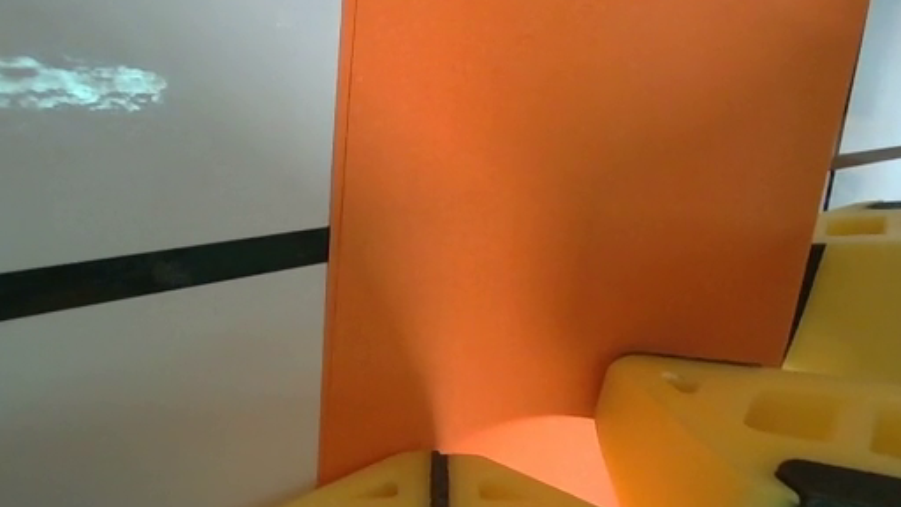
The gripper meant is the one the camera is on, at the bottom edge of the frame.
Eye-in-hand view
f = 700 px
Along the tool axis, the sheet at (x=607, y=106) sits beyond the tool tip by 2.8cm.
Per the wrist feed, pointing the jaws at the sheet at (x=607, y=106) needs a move up.
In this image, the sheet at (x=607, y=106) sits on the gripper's right.
